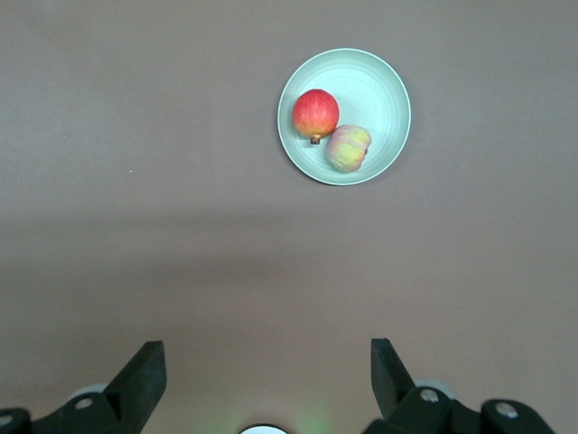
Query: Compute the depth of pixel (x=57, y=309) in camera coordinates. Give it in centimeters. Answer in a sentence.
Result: Its depth is about 68.6 cm.
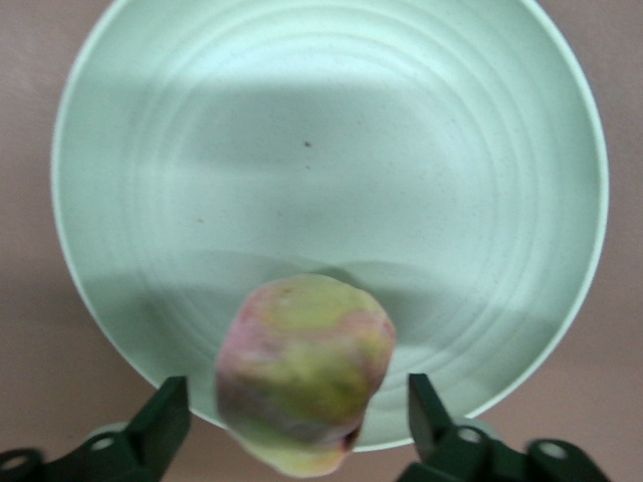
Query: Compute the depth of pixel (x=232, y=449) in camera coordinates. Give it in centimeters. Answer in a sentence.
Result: Its depth is about 23.3 cm.
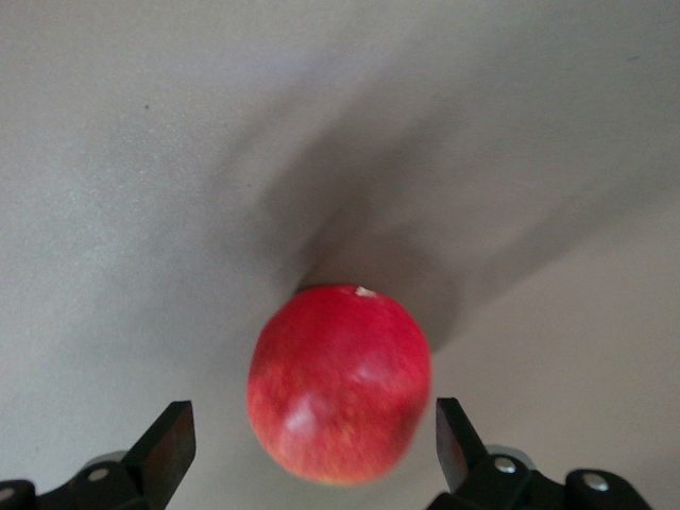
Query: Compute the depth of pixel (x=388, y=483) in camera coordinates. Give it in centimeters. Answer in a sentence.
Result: Its depth is about 26.3 cm.
